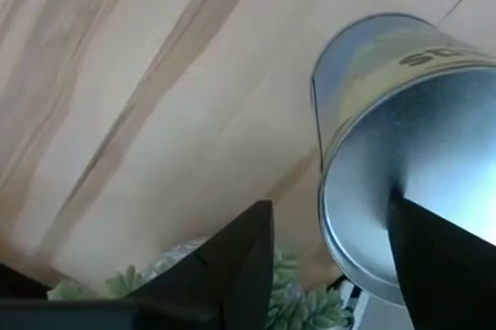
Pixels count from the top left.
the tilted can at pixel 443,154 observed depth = 0.10 m.
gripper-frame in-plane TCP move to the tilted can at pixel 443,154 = 0.03 m right; 0.02 m up.
